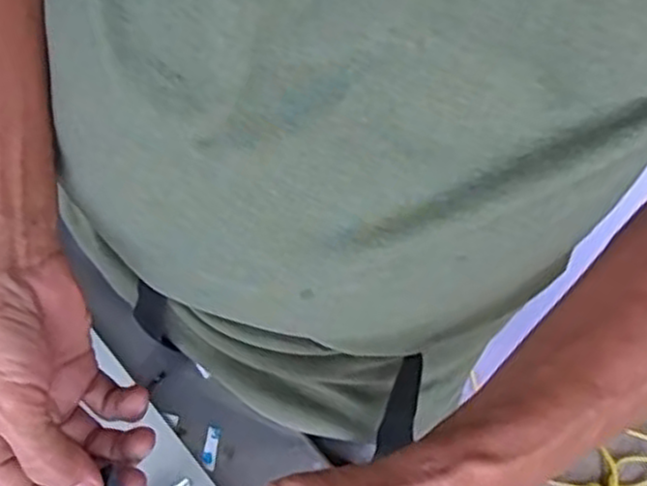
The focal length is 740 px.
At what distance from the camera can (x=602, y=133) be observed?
0.901 ft

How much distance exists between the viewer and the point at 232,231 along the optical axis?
295 millimetres

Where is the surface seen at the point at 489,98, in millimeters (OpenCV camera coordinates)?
(53, -48, 268)

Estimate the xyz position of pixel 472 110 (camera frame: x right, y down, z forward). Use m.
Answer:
(0.048, -0.045, 0.270)

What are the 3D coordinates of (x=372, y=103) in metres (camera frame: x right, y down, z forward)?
(0.015, -0.048, 0.266)

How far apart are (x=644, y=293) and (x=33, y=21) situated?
0.285 metres

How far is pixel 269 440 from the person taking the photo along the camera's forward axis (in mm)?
457

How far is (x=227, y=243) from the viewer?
29.9cm

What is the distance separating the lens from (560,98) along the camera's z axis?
0.877ft

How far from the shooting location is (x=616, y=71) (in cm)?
24.3

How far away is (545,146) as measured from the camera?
28.1 cm

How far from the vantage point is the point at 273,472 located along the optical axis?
447mm

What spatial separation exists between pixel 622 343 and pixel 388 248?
0.330 ft

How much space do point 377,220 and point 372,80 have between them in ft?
0.170

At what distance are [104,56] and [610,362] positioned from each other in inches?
8.93

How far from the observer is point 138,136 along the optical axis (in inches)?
11.07
